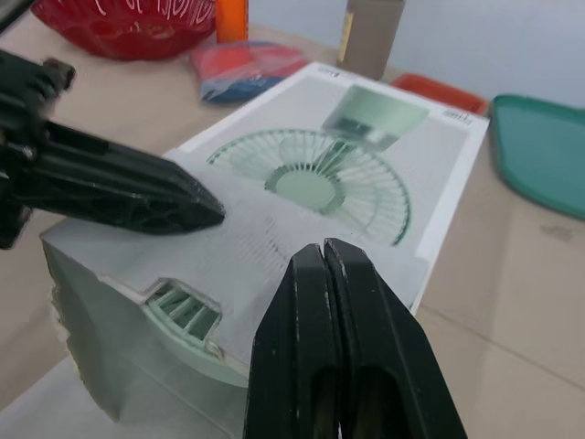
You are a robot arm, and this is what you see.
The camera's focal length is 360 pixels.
point column 34, row 156 camera range: 12 centimetres.
far object point column 499, row 160 vs the green fan located at column 183, row 306: Point column 499, row 160.
further back: point column 131, row 36 or point column 150, row 245: Point column 131, row 36.
